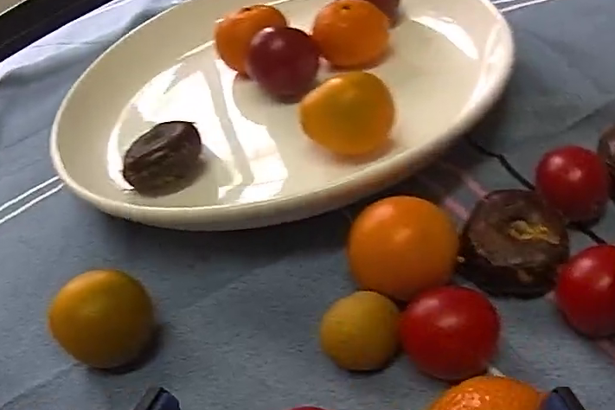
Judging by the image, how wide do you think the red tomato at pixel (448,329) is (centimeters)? 3.1
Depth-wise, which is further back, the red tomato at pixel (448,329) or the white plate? white plate
